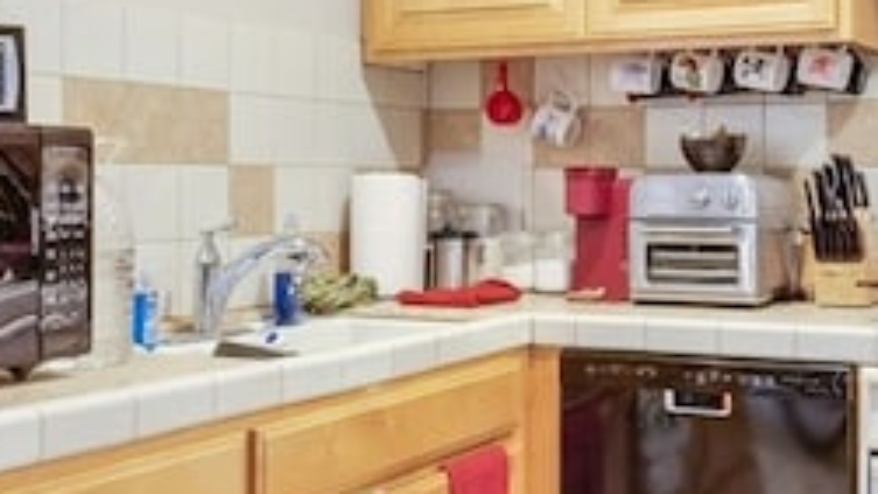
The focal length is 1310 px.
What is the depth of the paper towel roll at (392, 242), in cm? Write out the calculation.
Opposite edges: (388, 170), (388, 297)
Physical span ≈ 28.7 cm
Span in the image = 297 − 170 = 127 px
Distance from the camera = focal length × physical span ÷ span in the image = 1310 × 28.7 ÷ 127 = 296.0 cm
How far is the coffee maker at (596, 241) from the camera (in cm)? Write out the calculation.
Opposite edges: (596, 165), (596, 299)
Physical span ≈ 29.9 cm
Span in the image = 299 − 165 = 134 px
Distance from the camera = focal length × physical span ÷ span in the image = 1310 × 29.9 ÷ 134 = 292.3 cm
